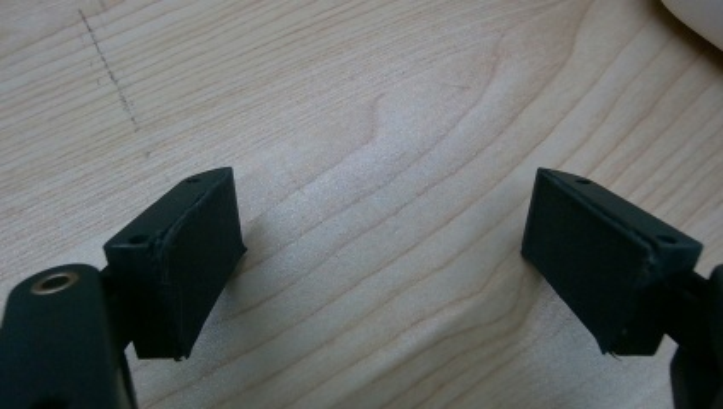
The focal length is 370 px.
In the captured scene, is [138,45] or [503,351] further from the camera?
[138,45]

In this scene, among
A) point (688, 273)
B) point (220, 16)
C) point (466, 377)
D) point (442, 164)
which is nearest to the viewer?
point (688, 273)

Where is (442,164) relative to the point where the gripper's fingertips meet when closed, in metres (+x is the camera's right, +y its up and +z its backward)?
(0.020, 0.008, -0.007)

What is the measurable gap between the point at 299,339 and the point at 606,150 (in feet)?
0.360

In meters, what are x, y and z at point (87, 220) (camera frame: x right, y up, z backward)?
(-0.078, -0.005, -0.104)

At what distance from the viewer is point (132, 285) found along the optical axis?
0.208ft

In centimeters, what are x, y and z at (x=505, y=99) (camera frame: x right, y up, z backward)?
(4.9, 3.6, -12.5)

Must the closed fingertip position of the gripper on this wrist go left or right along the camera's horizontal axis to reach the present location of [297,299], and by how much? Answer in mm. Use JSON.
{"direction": "left", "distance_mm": 22}

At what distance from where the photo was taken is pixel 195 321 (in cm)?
7.4

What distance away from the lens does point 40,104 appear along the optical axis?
0.119m

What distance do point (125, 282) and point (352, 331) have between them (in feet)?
0.173

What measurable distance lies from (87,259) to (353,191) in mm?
75

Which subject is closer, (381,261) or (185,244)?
(185,244)

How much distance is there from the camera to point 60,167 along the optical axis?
11.1cm

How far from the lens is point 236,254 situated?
0.308 feet

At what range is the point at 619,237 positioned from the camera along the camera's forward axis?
68mm

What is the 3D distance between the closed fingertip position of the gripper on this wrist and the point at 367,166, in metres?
0.010

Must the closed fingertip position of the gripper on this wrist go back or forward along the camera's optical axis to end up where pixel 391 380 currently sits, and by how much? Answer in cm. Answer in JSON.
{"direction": "back", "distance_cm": 1.8}

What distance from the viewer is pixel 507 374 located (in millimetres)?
91

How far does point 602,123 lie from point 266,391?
0.129m

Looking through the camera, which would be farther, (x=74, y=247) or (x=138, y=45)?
(x=138, y=45)

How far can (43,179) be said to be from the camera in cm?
10.9

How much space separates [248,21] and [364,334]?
4.64 inches

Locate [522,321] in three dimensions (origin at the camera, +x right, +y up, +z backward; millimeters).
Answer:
(42, -30, -96)

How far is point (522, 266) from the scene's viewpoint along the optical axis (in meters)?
0.102

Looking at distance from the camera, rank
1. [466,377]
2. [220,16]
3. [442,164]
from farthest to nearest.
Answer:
1. [220,16]
2. [442,164]
3. [466,377]

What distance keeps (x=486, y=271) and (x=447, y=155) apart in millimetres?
37
